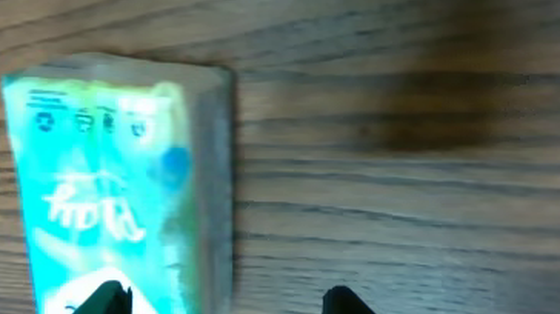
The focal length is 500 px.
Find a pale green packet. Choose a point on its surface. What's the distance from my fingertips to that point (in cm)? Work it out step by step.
Where the fingertips would meet: pixel (239, 310), depth ≈ 9.5 cm
Pale green packet: pixel (119, 120), depth ≈ 10.9 cm
Forward = object depth - fingertip depth = 10.9 - 9.5 = 1.4 cm
Right of the fingertips ≈ -2.6 cm
Down from the fingertips ≈ -3.6 cm
Total distance = √(forward² + right² + down²) = √(1.4² + (-2.6)² + (-3.6)²) = 4.7 cm
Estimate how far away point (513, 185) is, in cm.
11.2
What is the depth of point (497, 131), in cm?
11.0
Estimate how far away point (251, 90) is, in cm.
12.5
